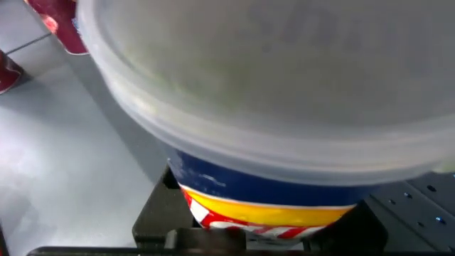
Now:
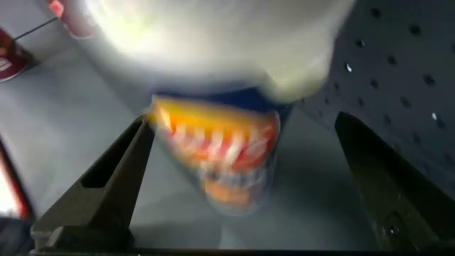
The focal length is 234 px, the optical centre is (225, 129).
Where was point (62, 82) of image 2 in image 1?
[52, 100]
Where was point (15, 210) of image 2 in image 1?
out of view
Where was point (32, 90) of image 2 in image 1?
[20, 108]
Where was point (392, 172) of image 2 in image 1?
on the gripper
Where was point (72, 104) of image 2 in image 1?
[60, 125]
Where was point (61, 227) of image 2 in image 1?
on the gripper
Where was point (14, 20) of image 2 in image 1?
[10, 34]
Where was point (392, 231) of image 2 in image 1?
on the gripper
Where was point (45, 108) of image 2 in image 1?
[31, 128]
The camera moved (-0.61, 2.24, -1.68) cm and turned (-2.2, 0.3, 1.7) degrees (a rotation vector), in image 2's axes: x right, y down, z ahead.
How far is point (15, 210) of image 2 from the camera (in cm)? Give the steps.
In image 1: out of view, so can't triangulate
Depth by eye ≈ 24.3 cm
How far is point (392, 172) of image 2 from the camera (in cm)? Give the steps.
In image 1: it moves with the camera, so can't triangulate
Depth by eye ≈ 8.2 cm
